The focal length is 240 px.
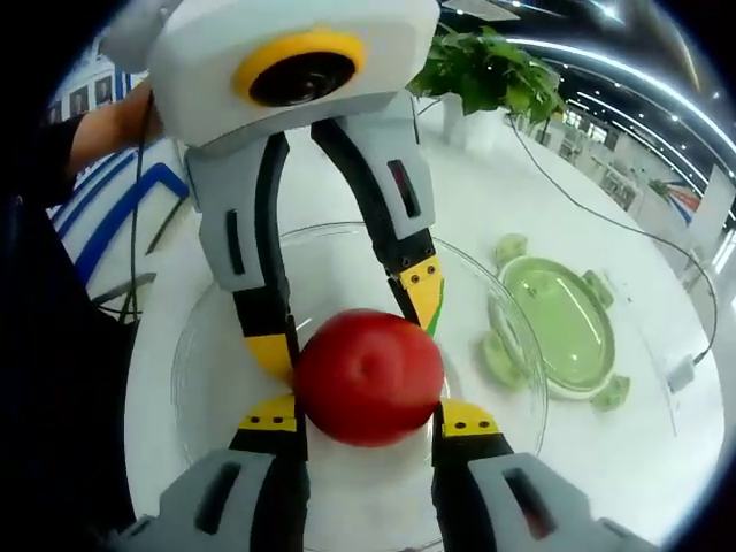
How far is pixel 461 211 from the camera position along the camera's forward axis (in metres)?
0.292

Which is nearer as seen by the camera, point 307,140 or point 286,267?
point 286,267

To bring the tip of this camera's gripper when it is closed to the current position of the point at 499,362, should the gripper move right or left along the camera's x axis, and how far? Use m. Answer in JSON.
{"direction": "right", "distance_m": 0.075}

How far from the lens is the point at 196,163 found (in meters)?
0.063

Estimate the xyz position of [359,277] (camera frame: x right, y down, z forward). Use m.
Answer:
(-0.018, -0.005, 0.205)

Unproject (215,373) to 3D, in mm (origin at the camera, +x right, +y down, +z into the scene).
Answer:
(-118, 64, 135)

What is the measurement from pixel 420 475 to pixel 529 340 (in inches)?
5.13

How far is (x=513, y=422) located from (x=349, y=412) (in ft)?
0.405

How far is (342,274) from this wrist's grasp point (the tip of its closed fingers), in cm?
11.0

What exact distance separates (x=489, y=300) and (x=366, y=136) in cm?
17.1

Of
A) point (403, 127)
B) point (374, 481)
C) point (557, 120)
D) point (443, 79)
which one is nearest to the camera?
point (403, 127)

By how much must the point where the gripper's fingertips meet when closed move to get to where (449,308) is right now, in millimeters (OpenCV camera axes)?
(44, -35, 64)

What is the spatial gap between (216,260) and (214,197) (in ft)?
0.087

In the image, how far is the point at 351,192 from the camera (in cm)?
29.6

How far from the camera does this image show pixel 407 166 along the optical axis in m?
0.094

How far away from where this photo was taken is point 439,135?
1.792 ft

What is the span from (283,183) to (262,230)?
267 mm

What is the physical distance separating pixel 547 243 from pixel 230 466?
0.371 meters

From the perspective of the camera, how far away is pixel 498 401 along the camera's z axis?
14.2cm

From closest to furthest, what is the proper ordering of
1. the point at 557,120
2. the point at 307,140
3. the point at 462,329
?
1. the point at 462,329
2. the point at 307,140
3. the point at 557,120

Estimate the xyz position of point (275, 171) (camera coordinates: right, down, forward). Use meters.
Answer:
(-0.044, -0.046, 0.086)

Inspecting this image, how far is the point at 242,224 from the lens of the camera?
0.082 metres

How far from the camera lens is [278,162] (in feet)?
0.283

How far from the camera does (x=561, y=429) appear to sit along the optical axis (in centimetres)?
12.3

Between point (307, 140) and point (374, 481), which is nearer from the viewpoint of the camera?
point (374, 481)

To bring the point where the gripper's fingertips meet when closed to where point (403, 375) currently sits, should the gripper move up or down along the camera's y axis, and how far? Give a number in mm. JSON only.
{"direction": "up", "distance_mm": 19}

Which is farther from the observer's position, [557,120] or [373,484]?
[557,120]
